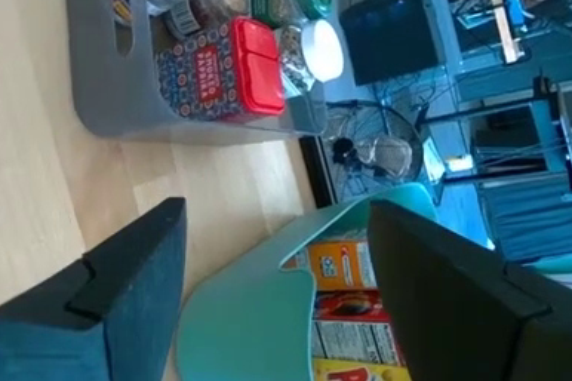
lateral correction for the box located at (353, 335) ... right
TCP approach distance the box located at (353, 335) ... 8.1 in
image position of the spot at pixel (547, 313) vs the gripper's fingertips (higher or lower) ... lower
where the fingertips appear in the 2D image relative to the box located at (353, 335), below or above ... above
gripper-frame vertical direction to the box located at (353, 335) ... down
